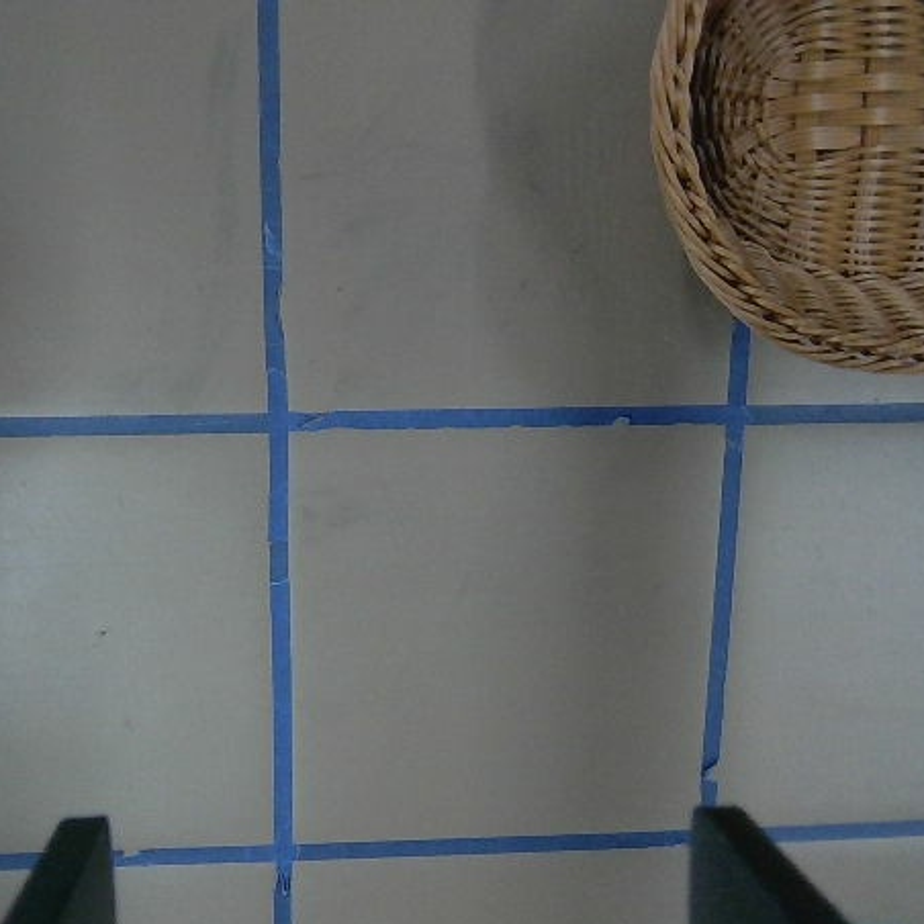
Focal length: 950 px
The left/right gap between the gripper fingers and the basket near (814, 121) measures 22.0 cm right.
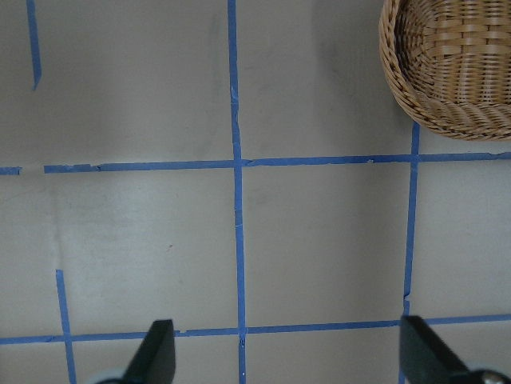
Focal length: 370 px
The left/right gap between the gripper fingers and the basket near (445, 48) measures 22.0 cm right.
